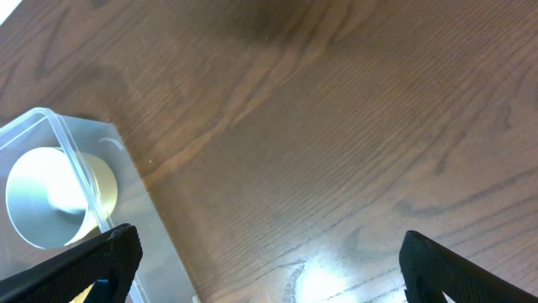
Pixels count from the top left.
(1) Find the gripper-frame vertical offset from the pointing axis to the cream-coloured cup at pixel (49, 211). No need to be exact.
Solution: Move 6 in down.
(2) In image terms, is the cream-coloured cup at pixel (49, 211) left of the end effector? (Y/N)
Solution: Y.
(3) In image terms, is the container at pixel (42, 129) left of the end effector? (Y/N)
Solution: Y.
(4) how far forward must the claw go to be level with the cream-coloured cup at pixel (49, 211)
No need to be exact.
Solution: Still 9 in.
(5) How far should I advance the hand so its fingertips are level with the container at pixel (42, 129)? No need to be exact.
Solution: 8 in.
